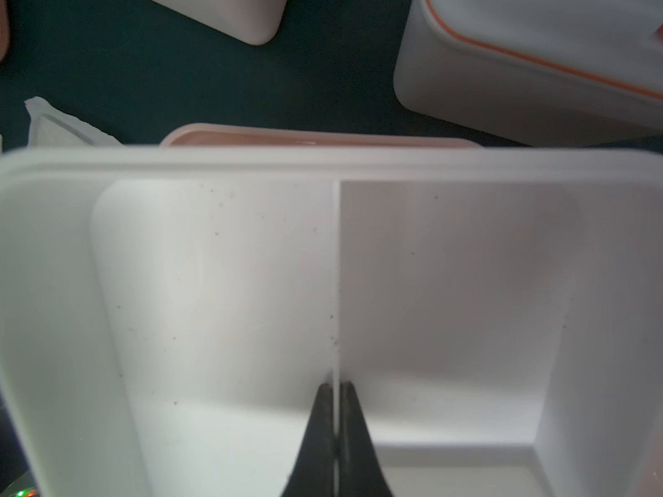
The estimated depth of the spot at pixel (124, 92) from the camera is 24.8 cm.
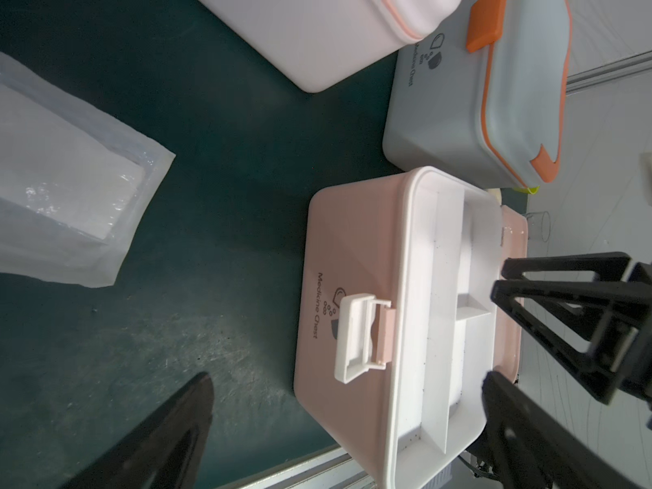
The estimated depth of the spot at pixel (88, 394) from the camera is 18.9 cm.
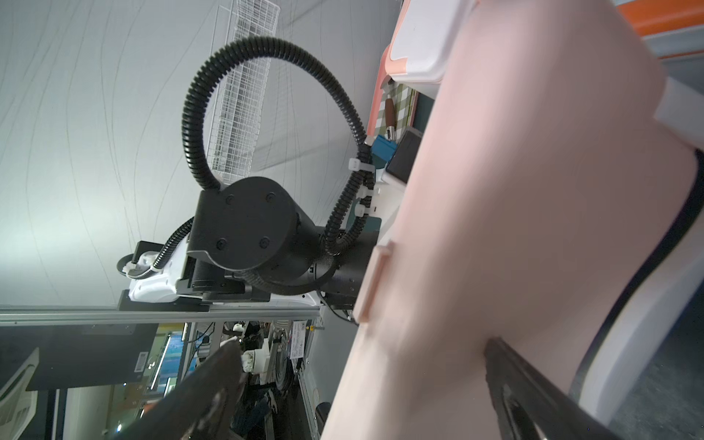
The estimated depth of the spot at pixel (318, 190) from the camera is 78.7 cm.
